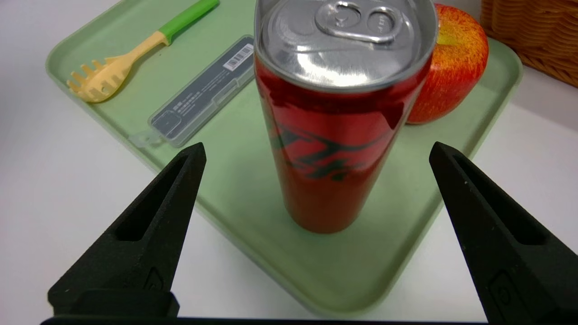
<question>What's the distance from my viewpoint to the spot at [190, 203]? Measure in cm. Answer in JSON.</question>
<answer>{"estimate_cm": 10.3}</answer>
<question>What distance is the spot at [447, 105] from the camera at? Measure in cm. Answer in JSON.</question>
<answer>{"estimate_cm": 20.0}</answer>
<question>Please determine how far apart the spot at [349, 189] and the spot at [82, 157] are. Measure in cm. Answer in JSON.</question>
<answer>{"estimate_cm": 23.7}</answer>
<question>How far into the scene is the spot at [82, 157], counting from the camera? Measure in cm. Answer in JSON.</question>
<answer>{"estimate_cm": 24.9}</answer>
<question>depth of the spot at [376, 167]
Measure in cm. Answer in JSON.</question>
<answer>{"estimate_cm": 12.3}</answer>
